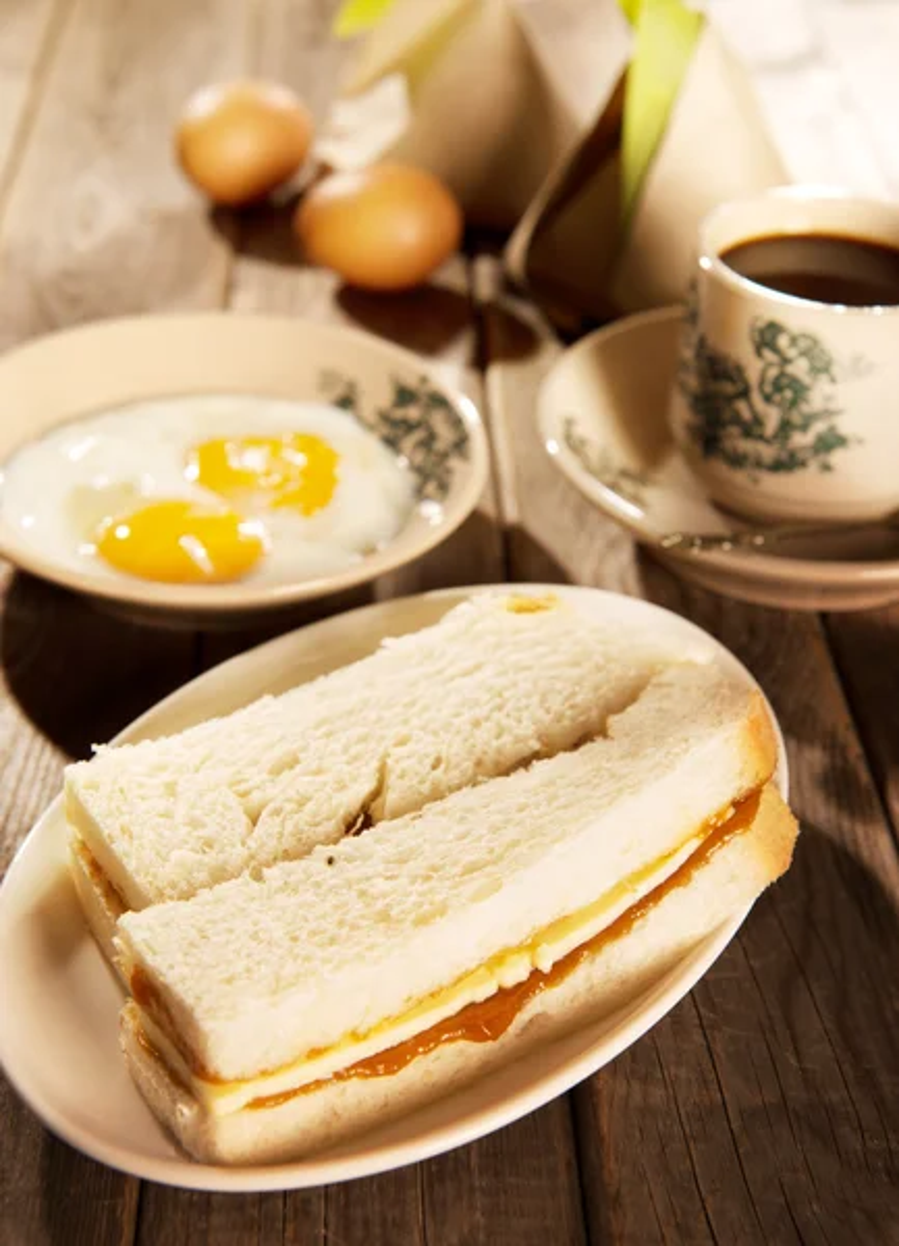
width of the brown egg at column 380, row 225?
About 4.6 cm.

width of the halved sandwich at column 453, row 927?
About 4.4 cm.

Estimate depth: the brown egg at column 380, row 225.
About 53.8 cm.

Please tell me how long the egg yolk at column 181, row 543 is.
About 3.6 cm.

Please tell me how long the halved sandwich at column 453, row 927 is.
About 12.1 cm.

Give the 3D distance separating the halved sandwich at column 453, row 927 and the white bread slice at column 526, row 1031.
About 2.2 cm.

